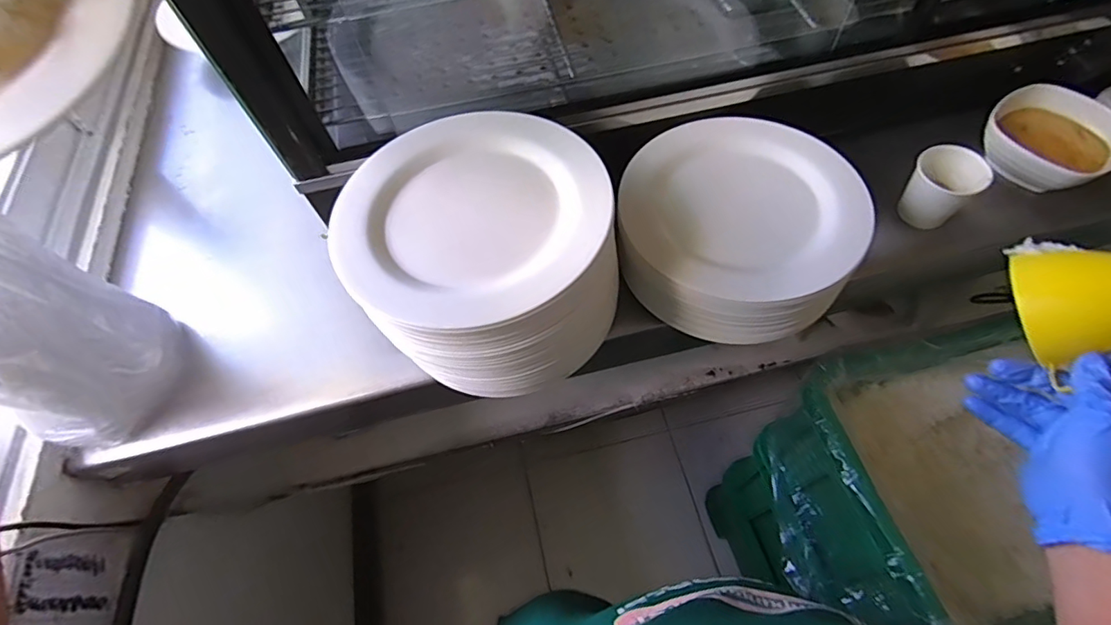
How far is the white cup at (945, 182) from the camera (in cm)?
58.9
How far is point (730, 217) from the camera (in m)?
0.53
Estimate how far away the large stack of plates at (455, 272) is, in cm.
51.5
